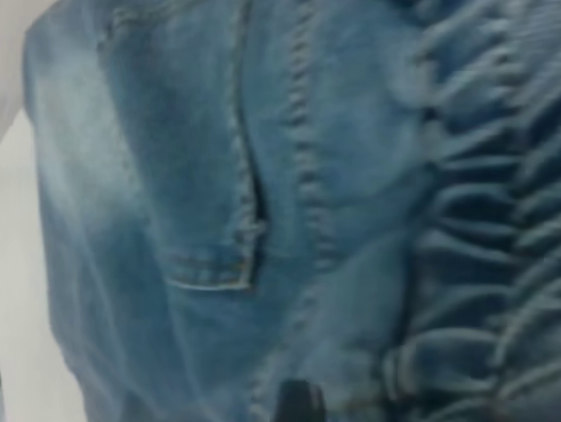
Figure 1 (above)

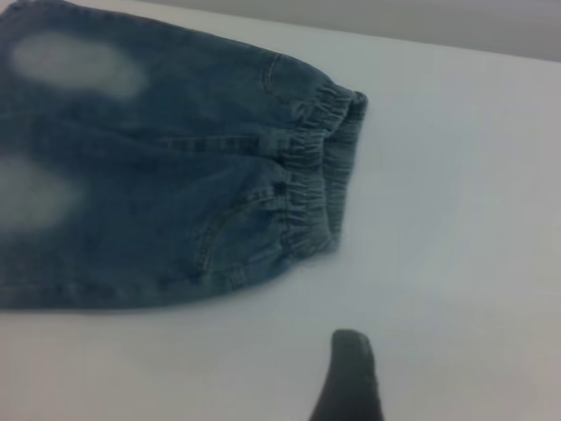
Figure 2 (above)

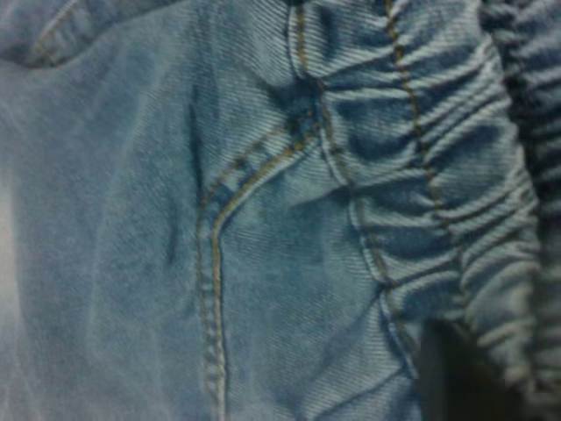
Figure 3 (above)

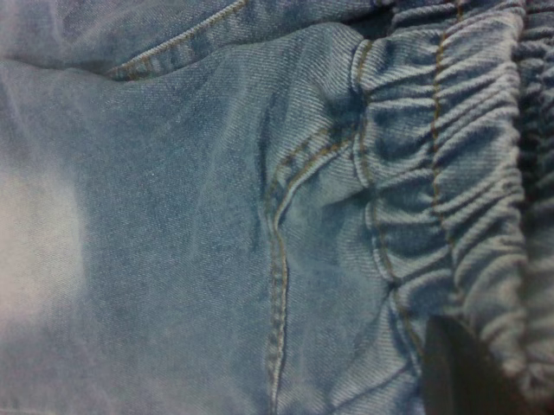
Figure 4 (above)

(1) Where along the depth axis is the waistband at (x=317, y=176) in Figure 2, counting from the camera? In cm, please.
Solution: 55.5
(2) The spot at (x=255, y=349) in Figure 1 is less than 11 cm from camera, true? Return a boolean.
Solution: False
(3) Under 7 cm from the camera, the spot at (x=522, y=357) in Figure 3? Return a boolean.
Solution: False
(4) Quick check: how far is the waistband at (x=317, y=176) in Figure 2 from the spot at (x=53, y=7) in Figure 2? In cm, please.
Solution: 43.2
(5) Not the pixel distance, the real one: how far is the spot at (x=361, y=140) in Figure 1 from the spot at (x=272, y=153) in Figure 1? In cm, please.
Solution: 5.1
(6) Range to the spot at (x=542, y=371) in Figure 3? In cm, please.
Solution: 10.9
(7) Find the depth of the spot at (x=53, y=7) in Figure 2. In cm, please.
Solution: 73.7
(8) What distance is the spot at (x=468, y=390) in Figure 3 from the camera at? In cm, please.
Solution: 9.3
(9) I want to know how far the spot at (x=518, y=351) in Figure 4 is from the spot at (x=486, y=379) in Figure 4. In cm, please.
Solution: 2.3
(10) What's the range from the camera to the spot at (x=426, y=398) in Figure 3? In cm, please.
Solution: 12.5
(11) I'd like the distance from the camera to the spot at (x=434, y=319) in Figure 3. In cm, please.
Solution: 13.0
